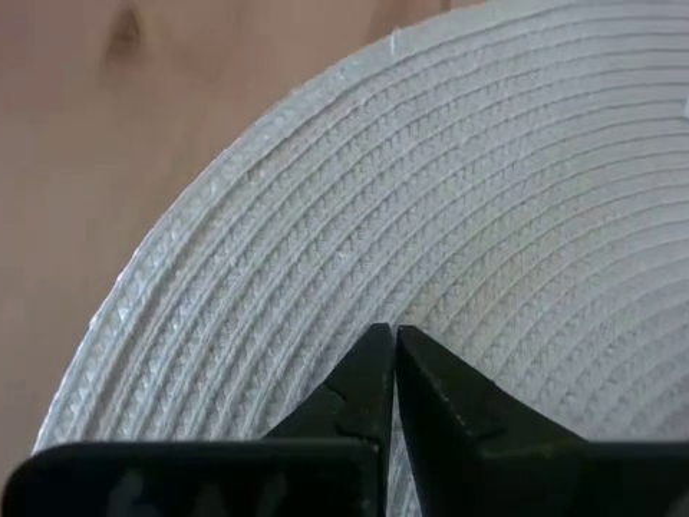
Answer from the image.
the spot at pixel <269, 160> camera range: 11.2cm
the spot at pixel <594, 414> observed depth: 11.1cm
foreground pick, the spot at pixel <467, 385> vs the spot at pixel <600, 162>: The spot at pixel <467, 385>
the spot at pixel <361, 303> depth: 10.9cm
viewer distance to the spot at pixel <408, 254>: 11.3cm
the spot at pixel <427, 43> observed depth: 12.6cm
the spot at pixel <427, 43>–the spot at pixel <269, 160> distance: 5.5cm
